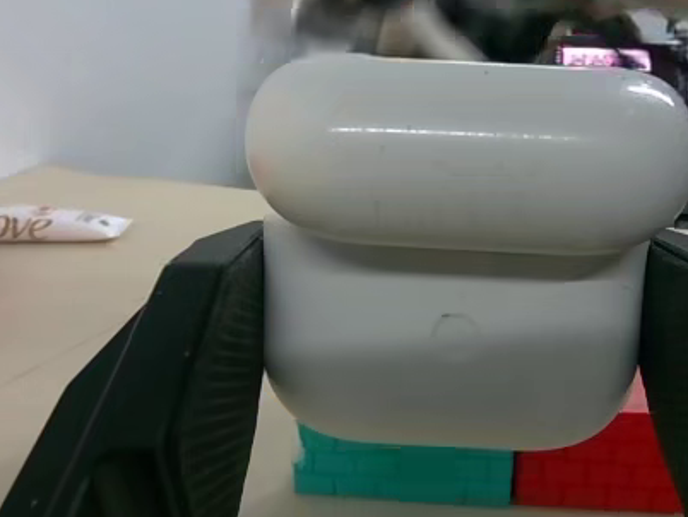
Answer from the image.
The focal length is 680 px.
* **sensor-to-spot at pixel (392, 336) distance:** 8.4 cm
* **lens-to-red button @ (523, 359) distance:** Not found
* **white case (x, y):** (452, 261)
